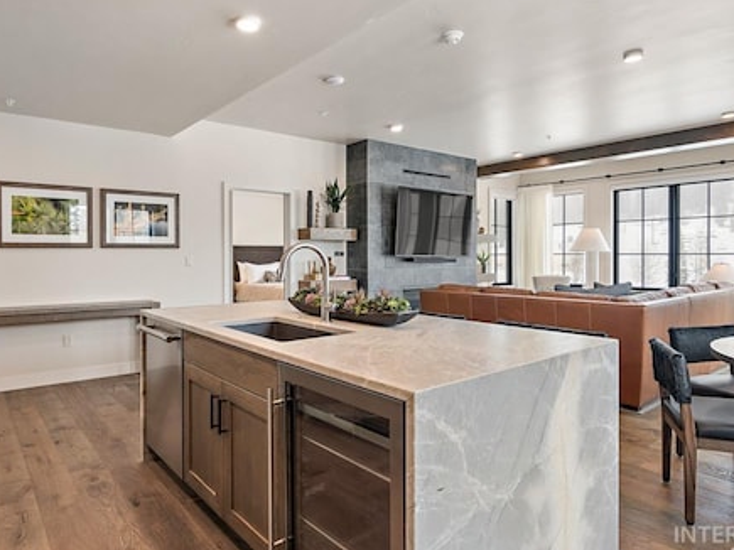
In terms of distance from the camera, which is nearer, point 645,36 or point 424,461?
point 424,461

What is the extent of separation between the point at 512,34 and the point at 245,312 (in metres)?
2.64

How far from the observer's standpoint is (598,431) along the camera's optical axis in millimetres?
1877

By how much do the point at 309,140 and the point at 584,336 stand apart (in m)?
5.11

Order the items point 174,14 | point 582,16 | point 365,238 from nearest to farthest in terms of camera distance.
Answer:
point 174,14 → point 582,16 → point 365,238

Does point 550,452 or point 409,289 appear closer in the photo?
point 550,452

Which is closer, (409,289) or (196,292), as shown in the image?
(196,292)

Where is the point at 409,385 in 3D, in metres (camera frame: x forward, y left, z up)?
(1.31, -0.10, -0.28)

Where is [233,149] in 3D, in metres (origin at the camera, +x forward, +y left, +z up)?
(5.86, 1.57, 1.47)

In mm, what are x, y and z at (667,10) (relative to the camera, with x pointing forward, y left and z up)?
(3351, -1877, 1665)

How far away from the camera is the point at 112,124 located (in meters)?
4.77

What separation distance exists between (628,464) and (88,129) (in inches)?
205

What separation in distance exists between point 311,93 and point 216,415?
3.54 meters

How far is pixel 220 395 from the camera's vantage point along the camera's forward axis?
6.89ft

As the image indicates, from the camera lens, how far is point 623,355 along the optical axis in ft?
13.5

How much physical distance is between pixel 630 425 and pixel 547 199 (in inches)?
247

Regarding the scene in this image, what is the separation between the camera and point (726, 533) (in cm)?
234

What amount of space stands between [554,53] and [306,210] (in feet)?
11.5

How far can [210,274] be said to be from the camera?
5690 millimetres

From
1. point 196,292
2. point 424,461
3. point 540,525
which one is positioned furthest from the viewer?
point 196,292

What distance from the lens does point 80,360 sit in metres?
4.87

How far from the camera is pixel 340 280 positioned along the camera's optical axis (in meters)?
6.55

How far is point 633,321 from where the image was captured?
403cm
